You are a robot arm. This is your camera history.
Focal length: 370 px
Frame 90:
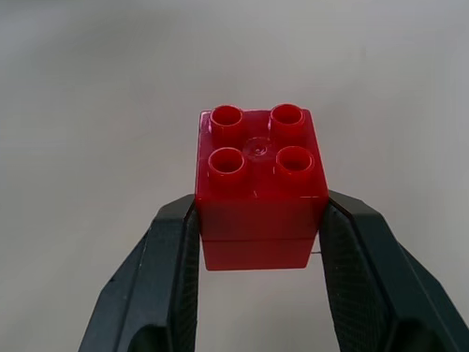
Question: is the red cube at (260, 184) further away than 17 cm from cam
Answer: No

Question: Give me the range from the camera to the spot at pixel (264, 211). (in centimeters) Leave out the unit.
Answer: 8.9

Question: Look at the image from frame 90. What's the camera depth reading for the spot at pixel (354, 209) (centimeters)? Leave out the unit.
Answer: 7.7

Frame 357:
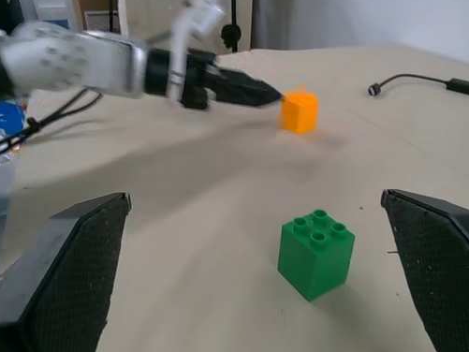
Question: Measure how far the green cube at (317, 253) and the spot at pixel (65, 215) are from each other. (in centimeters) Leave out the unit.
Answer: 15.2

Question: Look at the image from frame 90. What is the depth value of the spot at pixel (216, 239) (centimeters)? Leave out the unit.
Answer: 9.7

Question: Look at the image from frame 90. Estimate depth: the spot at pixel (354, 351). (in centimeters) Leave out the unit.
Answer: 7.1

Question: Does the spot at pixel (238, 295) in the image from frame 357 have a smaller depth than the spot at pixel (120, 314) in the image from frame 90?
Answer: No

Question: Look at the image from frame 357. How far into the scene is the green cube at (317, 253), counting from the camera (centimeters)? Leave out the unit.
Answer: 20.4

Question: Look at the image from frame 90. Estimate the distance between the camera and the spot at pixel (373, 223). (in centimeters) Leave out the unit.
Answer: 7.2

